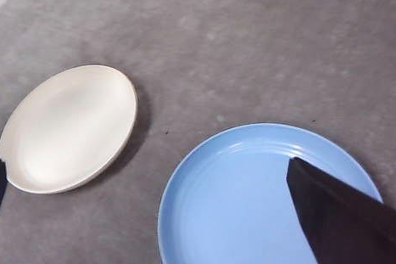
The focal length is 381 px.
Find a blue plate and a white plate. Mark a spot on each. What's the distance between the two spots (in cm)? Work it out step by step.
Blue plate: at (250, 208), depth ≈ 37.5 cm
White plate: at (71, 126), depth ≈ 53.2 cm
Gap across the image ≈ 21.6 cm
Depth gap = 53.2 - 37.5 = 15.7 cm
Distance = √(gap across the image² + depth gap²) = √(21.6² + 15.7²) = 26.7 cm
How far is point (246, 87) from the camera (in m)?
0.472
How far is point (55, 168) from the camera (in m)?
0.491
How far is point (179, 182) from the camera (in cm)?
40.4
